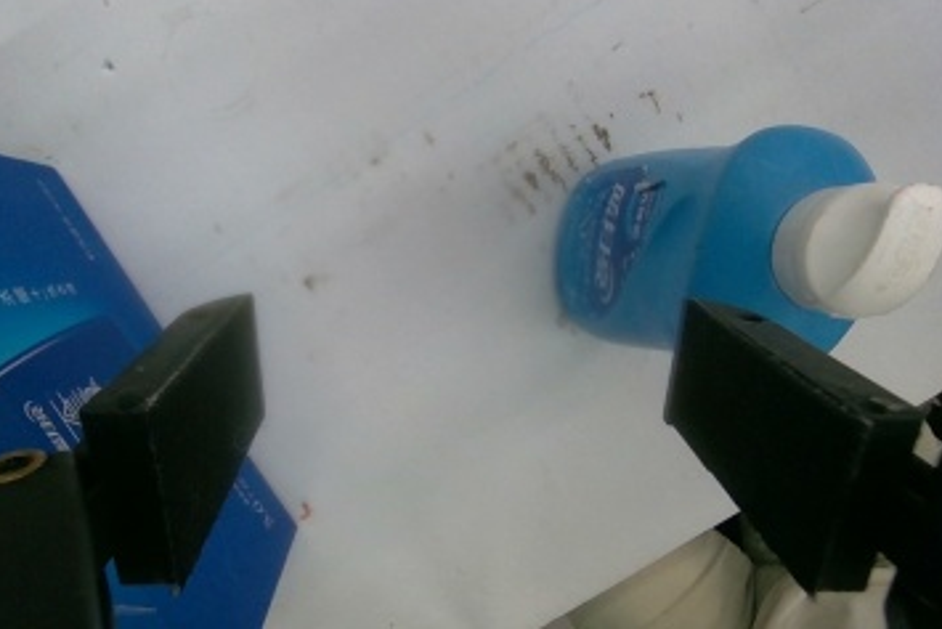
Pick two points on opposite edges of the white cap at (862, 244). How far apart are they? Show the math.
Physical span ~ 3.2 cm
Opposite edges: (862, 184), (862, 317)
Span in pixels = 317 - 184 = 133 px
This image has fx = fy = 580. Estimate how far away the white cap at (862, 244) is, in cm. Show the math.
Depth = focal length * physical span / span in pixels = 580 * 3.2 / 133 = 14.0 cm
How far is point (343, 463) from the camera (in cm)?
33.9
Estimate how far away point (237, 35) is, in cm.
30.3
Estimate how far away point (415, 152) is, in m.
0.314
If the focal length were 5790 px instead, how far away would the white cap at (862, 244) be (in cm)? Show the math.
Depth = focal length * physical span / span in pixels = 5790 * 3.2 / 133 = 139.3 cm
